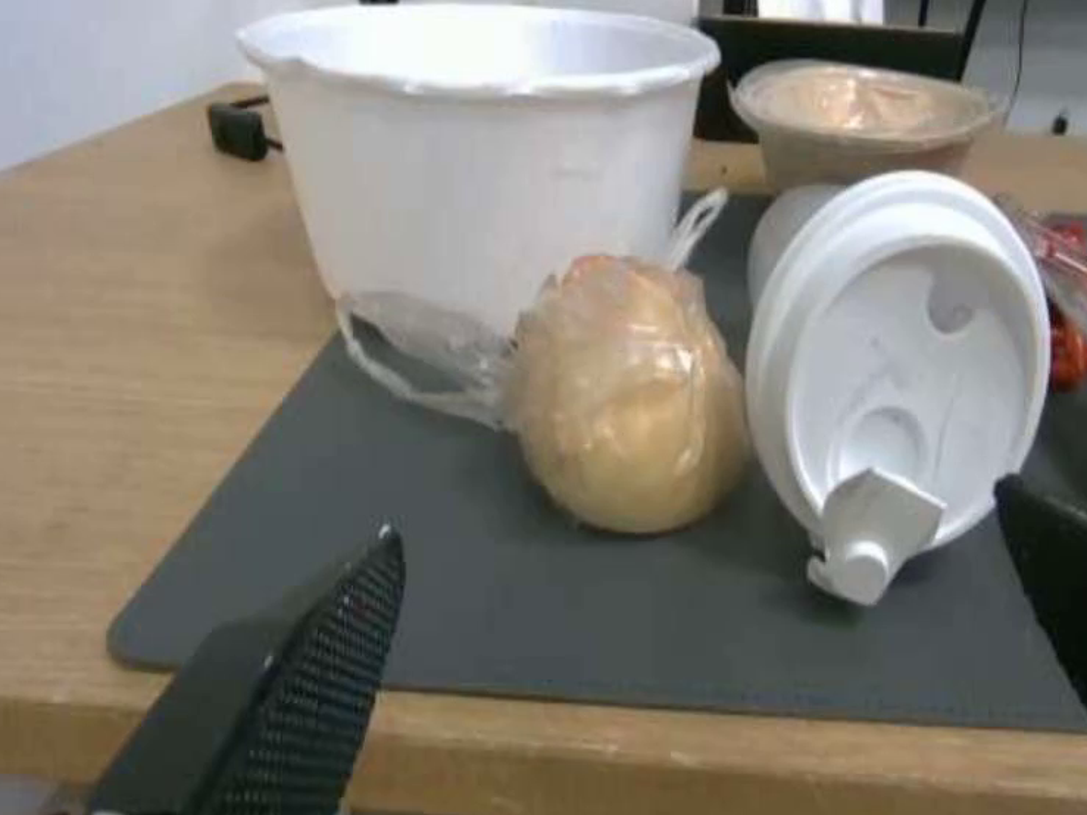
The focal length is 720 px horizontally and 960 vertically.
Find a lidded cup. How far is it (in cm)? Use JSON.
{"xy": [893, 368], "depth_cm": 20.1}
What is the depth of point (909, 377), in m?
0.202
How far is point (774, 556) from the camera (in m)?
0.233
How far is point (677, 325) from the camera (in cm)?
22.0
